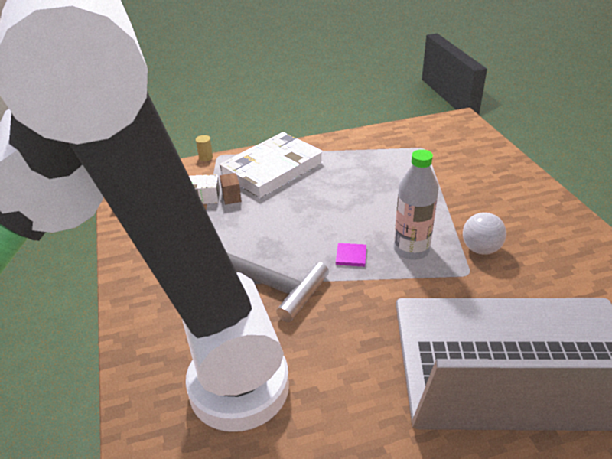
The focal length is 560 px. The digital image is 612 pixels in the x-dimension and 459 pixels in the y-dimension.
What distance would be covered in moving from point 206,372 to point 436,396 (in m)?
0.243

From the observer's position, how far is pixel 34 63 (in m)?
0.368

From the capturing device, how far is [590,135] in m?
2.481

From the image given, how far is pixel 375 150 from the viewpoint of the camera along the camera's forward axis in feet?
3.865

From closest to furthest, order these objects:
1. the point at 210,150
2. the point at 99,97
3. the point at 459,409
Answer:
1. the point at 99,97
2. the point at 459,409
3. the point at 210,150

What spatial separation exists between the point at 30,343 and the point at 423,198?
1320 mm

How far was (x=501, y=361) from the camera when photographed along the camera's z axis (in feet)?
1.686

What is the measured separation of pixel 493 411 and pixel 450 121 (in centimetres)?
79.8

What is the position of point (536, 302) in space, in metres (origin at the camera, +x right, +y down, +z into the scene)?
(0.332, 0.105, 0.812)

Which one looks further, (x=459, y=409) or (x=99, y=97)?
(x=459, y=409)

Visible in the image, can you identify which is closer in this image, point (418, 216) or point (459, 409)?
point (459, 409)

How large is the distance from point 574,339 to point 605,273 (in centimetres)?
17.2

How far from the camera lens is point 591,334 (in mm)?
763

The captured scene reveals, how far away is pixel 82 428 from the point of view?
1420 mm

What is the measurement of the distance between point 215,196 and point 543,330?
0.592 metres

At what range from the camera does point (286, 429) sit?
67.9 centimetres

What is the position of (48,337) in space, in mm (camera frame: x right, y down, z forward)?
(-756, 318, 1658)

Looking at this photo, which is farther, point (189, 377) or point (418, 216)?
point (418, 216)

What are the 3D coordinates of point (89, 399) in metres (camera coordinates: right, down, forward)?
(-0.569, 0.448, 1.487)

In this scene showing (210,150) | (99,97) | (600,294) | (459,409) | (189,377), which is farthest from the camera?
(210,150)

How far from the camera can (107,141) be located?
433mm

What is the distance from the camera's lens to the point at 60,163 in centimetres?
49.9

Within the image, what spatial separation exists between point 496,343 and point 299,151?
0.554m
